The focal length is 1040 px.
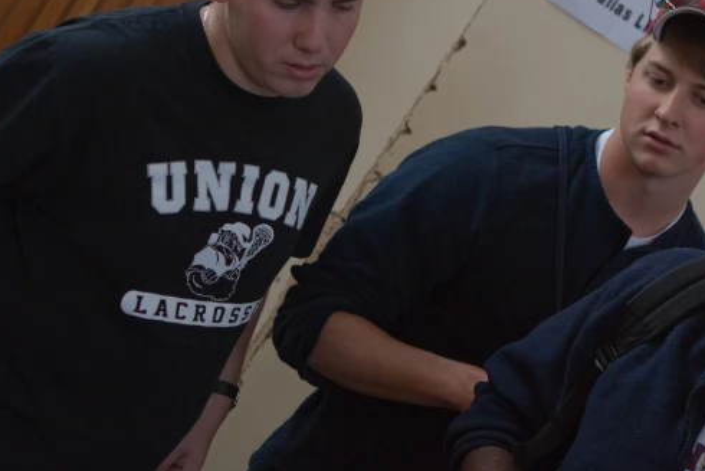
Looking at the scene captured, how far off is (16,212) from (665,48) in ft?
3.52

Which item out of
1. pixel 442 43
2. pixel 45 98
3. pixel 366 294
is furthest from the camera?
pixel 442 43

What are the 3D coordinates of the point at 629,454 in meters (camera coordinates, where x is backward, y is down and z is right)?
(-1.36, 0.28, 0.36)

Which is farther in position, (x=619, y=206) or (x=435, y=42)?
(x=435, y=42)

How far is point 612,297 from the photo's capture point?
1.49m

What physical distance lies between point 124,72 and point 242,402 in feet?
5.26

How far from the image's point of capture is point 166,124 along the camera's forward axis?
4.77 feet

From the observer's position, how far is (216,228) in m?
1.50

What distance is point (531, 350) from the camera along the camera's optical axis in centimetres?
154

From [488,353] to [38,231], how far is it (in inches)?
30.3

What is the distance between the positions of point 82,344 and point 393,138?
1466mm

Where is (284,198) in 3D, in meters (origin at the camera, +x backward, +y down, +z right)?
(-1.58, -0.06, -0.10)

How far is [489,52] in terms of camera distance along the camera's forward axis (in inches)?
105

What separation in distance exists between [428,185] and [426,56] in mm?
1133

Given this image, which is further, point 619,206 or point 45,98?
point 619,206

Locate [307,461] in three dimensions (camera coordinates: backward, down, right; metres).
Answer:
(-1.75, 0.38, -0.08)

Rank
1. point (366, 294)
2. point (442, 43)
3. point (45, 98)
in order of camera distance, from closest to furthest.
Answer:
1. point (45, 98)
2. point (366, 294)
3. point (442, 43)

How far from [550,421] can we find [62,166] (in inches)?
30.3

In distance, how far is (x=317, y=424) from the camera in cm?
178

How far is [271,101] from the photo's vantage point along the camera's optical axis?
153cm

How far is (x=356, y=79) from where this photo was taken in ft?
9.53

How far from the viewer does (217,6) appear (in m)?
1.49

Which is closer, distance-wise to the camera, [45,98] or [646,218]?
[45,98]
